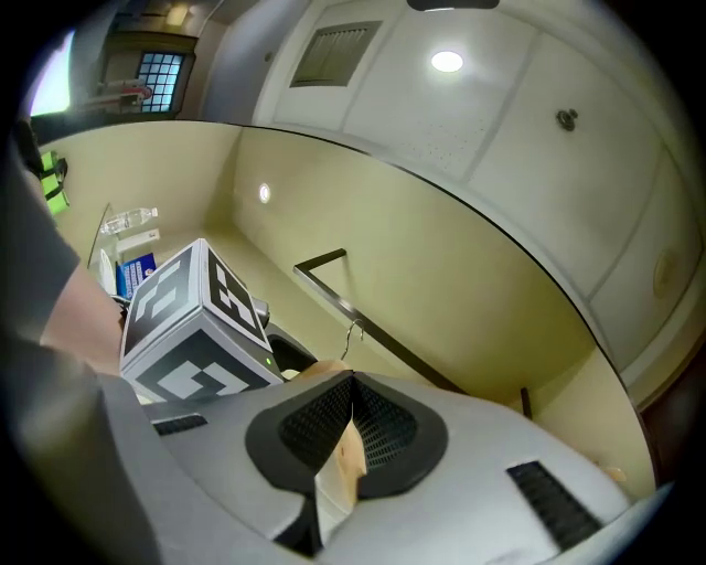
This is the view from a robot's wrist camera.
Q: How far into the scene is pixel column 463, row 144, counting from the camera?
(A) 35 centimeters
(B) 307 centimeters
(C) 73 centimeters
(D) 150 centimeters
A: A
Q: whats closer to the camera pixel column 453, row 192 or pixel column 317, row 279
(A) pixel column 317, row 279
(B) pixel column 453, row 192
A: A
Q: Could you estimate how much farther pixel column 377, row 348 is from the camera than pixel column 403, row 174?
(A) 24 centimeters
(B) 37 centimeters
A: A
Q: camera to pixel column 458, row 318 distance pls
(A) 19 centimeters
(B) 9 centimeters
(C) 4 centimeters
(D) 41 centimeters
A: D
Q: What's the depth to pixel column 296, row 158?
(A) 85 centimeters
(B) 48 centimeters
A: B
